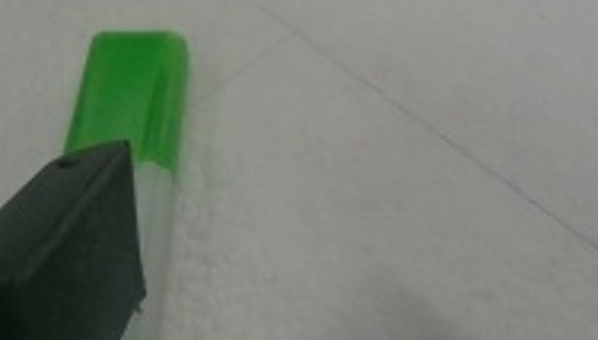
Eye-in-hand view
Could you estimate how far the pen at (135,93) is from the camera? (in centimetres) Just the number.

15.8

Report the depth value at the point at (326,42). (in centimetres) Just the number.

18.5

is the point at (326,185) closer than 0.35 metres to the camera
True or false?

True.

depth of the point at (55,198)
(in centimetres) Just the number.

8.2

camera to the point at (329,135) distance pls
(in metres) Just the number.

0.169

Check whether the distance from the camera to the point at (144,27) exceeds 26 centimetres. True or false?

False.

